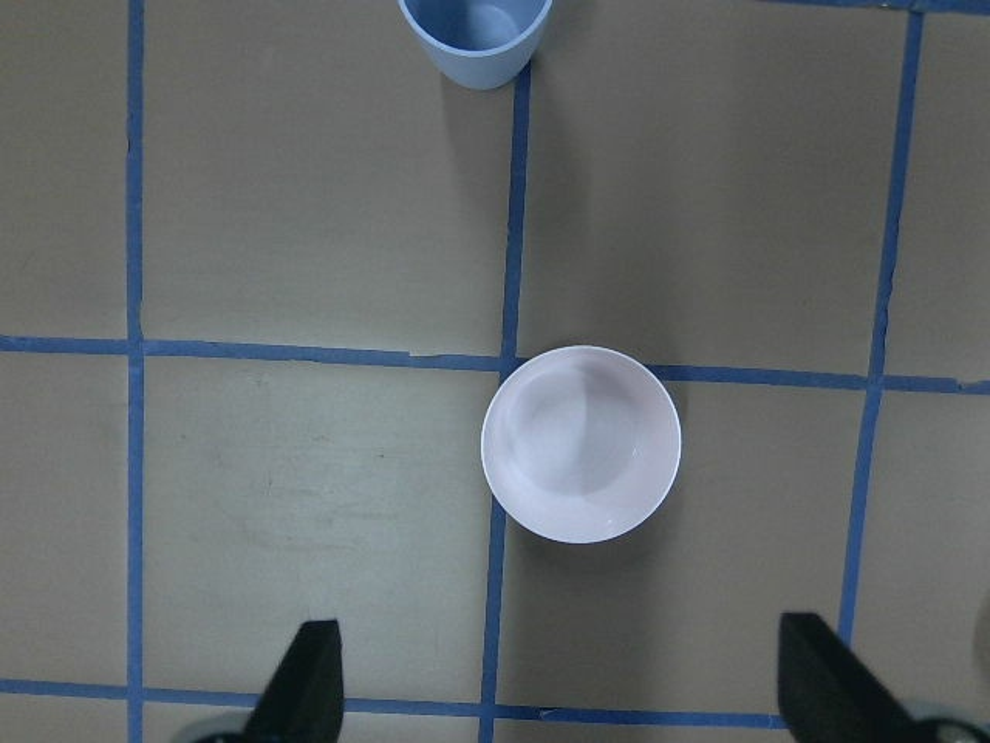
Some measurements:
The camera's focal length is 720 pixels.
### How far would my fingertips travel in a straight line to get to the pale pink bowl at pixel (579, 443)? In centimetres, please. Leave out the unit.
30.9

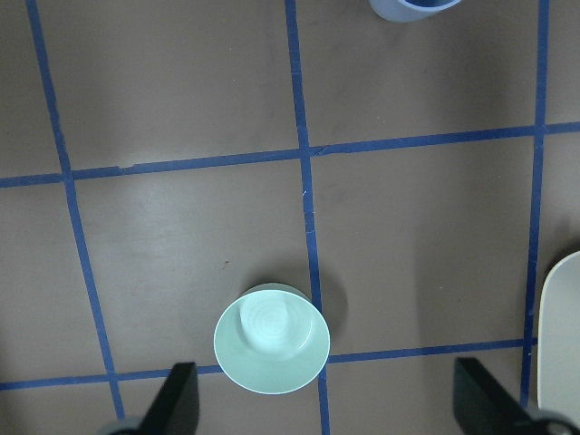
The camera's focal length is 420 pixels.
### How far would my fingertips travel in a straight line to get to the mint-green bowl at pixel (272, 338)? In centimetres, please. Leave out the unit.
32.8

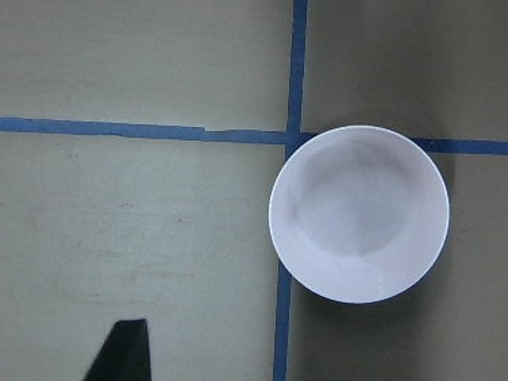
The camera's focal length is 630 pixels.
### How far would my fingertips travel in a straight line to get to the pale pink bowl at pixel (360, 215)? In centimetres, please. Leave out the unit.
29.8

